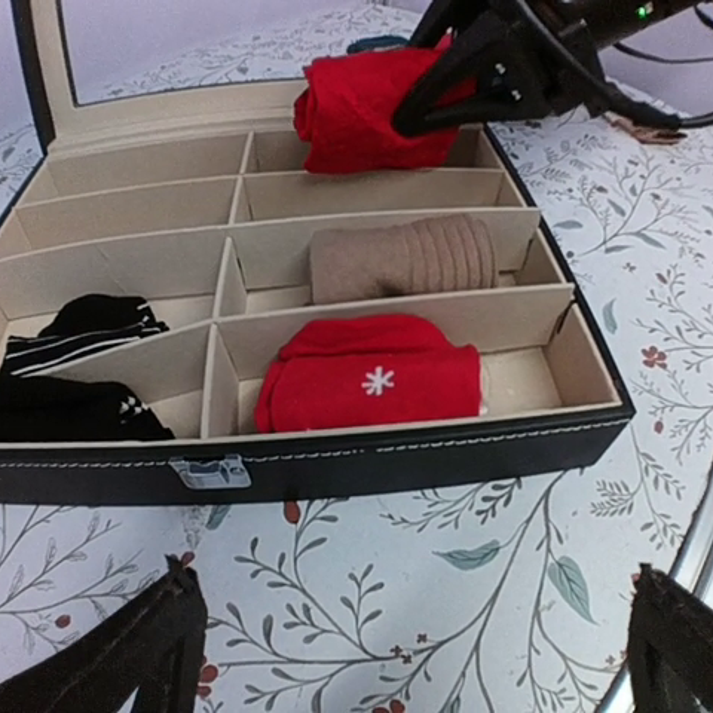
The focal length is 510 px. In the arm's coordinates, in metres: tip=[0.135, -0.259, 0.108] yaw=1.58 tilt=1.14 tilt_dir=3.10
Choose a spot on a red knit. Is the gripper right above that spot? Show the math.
Red knit: at (346, 107)
Where the gripper would land: (385, 651)
Gap right in the picture ~ -0.033 m
Gap up in the picture ~ 0.206 m
Picture right, in the arm's axes = (cos(yaw), sin(yaw)) = (cos(1.58), sin(1.58)) = (-0.009, 1.000)
Picture up, in the arm's axes = (-sin(yaw), cos(yaw)) = (-1.000, -0.009)
Move = gap right * picture right + gap up * picture up = -0.033 * (-0.009, 1.000) + 0.206 * (-1.000, -0.009) = (-0.206, -0.035) m
Target = tip + move = (0.135, -0.259) + (-0.206, -0.035) = (-0.071, -0.294) m
Length of the move = sqrt((-0.206)**2 + (-0.035)**2) = 0.209 m
Lined up (within 0.02 m)? 0.209 >= 0.02, so no
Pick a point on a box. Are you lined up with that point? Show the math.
Box: at (174, 199)
Where the gripper would land: (385, 651)
Gap right in the picture ~ -0.139 m
Gap up in the picture ~ 0.223 m
Picture right, in the arm's axes = (cos(yaw), sin(yaw)) = (cos(1.58), sin(1.58)) = (-0.009, 1.000)
Picture up, in the arm's axes = (-sin(yaw), cos(yaw)) = (-1.000, -0.009)
Move = gap right * picture right + gap up * picture up = -0.139 * (-0.009, 1.000) + 0.223 * (-1.000, -0.009) = (-0.222, -0.141) m
Target = tip + move = (0.135, -0.259) + (-0.222, -0.141) = (-0.087, -0.400) m
Length of the move = sqrt((-0.222)**2 + (-0.141)**2) = 0.263 m
Lined up (within 0.02 m)? 0.263 >= 0.02, so no
